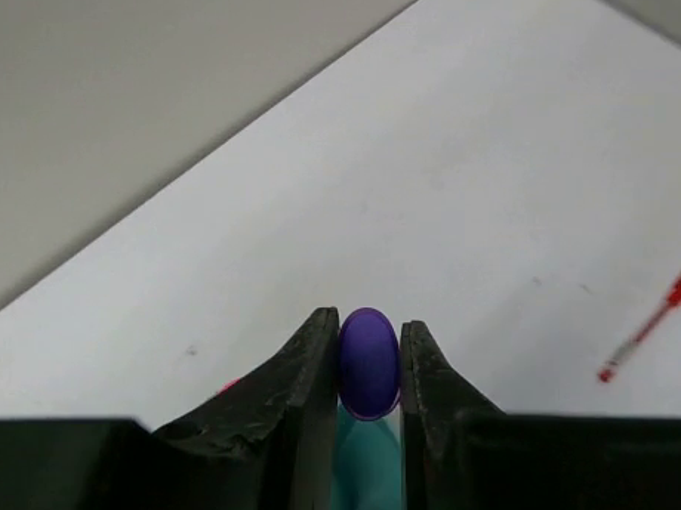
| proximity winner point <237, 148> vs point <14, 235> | Point <14, 235>. |
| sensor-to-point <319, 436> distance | 3.9 inches. |
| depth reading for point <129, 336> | 18.9 inches. |
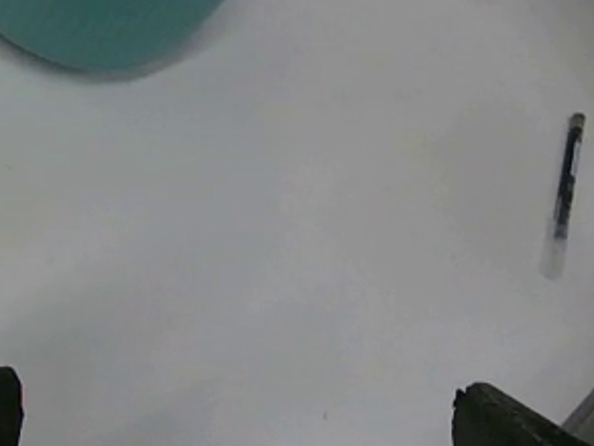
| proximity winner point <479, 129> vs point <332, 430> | Point <332, 430>. |
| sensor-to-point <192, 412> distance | 15.4 inches. |
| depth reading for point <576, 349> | 22.1 inches. |
